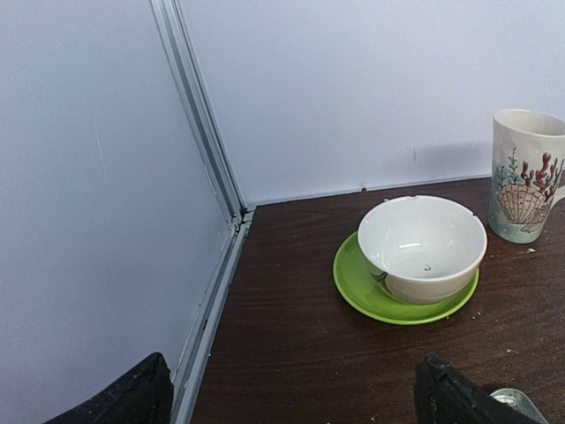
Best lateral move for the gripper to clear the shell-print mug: left.
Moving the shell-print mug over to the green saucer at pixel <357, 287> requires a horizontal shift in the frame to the left.
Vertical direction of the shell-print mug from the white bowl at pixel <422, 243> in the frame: up
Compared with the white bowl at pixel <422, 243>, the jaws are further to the left in the image.
